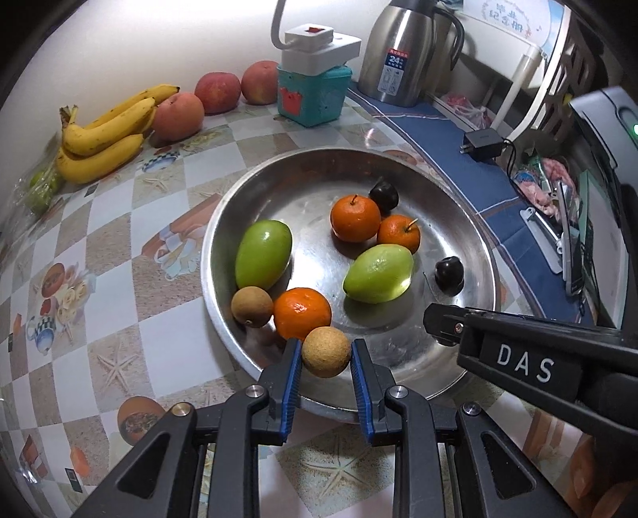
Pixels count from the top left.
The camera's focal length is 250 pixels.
Which sits closer to the camera, the steel bowl at pixel <474, 235> or the tan longan at pixel <326, 351>, in this frame?
Answer: the tan longan
Grasp planning: width of the brown longan at pixel <251, 306>, in meters?
Answer: 0.026 m
What's the camera's distance to the brown longan at pixel <251, 306>, in meters?
Answer: 0.137 m
Estimate the distance between the camera and the charger at pixel <485, 141>. Give it in meters.
Answer: 0.288 m
